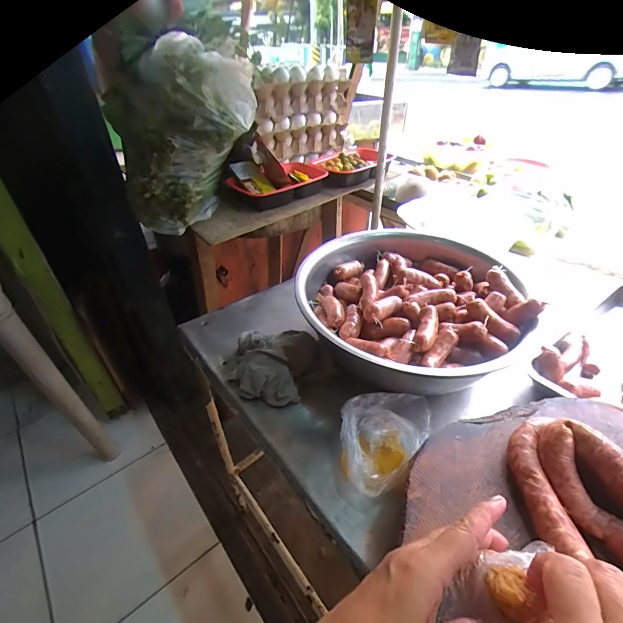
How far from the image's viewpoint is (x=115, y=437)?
3.919 feet

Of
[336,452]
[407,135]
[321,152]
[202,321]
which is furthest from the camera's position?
[407,135]

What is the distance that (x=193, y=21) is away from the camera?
0.663 meters

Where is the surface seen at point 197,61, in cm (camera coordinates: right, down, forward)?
(-15.9, -34.9, 49.6)

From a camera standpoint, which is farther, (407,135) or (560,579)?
(407,135)

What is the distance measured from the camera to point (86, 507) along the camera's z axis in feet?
3.463

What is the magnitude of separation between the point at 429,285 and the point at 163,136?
1.644ft

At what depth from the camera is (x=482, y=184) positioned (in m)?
1.095

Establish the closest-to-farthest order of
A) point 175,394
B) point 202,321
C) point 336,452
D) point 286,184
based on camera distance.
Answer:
point 336,452 < point 202,321 < point 286,184 < point 175,394

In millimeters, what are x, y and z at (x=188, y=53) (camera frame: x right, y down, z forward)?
(-170, -356, 490)

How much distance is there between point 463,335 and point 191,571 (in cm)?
92.6

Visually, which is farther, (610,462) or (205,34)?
(205,34)

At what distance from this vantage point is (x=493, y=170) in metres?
1.180

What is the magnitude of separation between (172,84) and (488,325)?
1.892 feet

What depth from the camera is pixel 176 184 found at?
61.9cm

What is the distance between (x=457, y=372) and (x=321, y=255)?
1.038ft

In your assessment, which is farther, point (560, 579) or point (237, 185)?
point (237, 185)

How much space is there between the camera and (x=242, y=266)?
129.4 centimetres

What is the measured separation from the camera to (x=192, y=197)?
2.144 ft

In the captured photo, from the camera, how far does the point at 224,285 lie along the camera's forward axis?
48.82 inches

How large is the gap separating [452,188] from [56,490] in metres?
1.494

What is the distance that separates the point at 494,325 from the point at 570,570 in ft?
1.120

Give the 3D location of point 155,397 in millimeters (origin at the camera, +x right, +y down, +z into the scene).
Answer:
(-567, 314, 1293)
